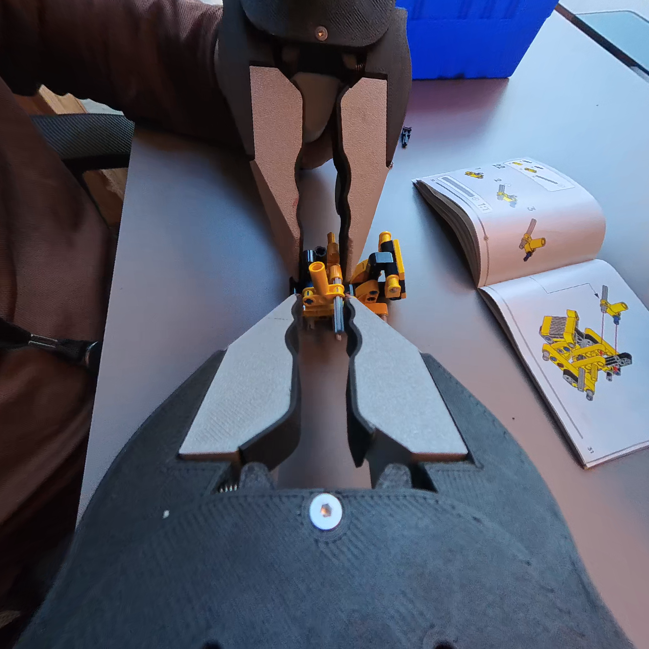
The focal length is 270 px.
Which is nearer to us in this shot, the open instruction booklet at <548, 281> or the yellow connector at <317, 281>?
The yellow connector
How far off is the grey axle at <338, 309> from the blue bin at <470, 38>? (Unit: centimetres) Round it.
36 cm
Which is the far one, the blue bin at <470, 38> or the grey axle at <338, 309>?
The blue bin
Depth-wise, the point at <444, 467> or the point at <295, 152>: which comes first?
The point at <444, 467>
